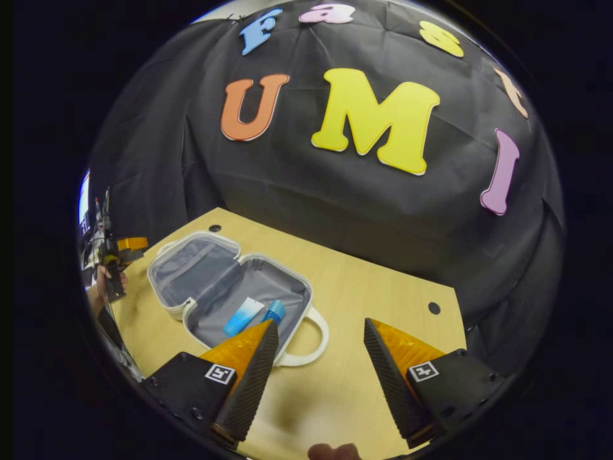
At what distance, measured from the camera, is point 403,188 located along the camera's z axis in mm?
632

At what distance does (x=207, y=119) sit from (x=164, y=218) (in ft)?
1.759

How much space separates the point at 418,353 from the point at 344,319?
17.88 inches

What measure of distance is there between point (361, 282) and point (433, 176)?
1.520 feet

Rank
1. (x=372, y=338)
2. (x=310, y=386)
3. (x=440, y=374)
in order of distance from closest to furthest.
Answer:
(x=440, y=374), (x=372, y=338), (x=310, y=386)

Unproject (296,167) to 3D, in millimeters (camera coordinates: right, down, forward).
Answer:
(-36, -256, 725)

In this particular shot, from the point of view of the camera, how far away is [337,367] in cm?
35.7

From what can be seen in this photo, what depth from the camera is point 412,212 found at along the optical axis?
648 mm

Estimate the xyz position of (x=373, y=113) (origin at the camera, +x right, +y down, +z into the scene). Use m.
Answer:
(0.209, -0.440, 0.564)

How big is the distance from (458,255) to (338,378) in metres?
0.664

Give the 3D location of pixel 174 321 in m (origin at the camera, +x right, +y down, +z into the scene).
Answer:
(-0.317, 0.232, 0.372)

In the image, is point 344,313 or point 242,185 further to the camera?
point 242,185

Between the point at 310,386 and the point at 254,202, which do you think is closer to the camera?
the point at 310,386

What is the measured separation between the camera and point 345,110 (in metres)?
0.580

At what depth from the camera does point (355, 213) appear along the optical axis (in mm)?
730

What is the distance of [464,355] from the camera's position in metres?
0.060

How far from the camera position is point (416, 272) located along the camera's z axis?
75.5cm

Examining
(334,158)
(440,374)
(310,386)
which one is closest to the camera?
(440,374)

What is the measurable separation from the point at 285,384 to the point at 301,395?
1.63 inches

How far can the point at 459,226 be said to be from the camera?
603 mm

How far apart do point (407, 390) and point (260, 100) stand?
0.853 meters

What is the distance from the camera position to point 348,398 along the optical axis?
0.283m

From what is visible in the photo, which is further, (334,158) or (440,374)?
(334,158)
